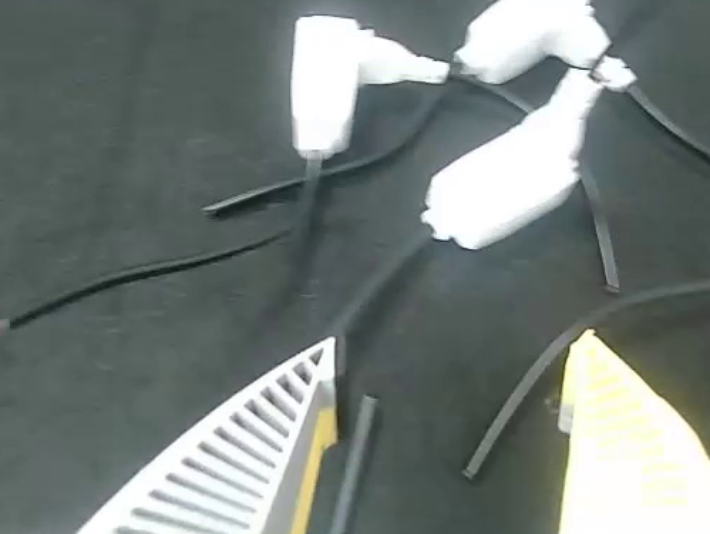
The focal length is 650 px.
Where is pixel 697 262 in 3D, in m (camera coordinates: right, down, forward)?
(0.135, -0.002, 0.252)

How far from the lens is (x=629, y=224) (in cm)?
25.8

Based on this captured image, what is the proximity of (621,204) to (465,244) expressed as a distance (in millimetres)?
72

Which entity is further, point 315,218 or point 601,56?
point 601,56

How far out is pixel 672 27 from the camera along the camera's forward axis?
1.014ft

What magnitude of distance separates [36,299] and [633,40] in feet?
0.924

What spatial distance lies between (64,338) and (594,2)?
0.281m

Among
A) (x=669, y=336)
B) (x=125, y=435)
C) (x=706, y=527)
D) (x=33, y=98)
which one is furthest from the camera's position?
(x=33, y=98)

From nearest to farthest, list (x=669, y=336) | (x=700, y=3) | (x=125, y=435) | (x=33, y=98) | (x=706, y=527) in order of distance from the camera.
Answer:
(x=706, y=527) → (x=125, y=435) → (x=669, y=336) → (x=33, y=98) → (x=700, y=3)

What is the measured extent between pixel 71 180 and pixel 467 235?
153 mm

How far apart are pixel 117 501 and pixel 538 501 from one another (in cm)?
16.1

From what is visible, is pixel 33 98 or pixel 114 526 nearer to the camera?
pixel 114 526

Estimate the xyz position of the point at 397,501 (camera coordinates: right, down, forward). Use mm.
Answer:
(14, 74, 207)

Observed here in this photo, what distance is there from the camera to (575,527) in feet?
0.258

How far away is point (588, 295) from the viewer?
0.243 meters

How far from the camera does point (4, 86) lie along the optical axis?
0.888 feet

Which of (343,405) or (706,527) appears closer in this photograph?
(706,527)

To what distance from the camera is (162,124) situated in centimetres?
26.6

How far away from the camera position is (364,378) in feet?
0.735

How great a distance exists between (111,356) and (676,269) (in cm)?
21.2

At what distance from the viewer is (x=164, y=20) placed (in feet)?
0.957

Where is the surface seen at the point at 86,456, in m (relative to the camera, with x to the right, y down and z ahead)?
(-0.084, 0.059, 0.209)

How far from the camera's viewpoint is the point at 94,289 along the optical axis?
0.765 feet
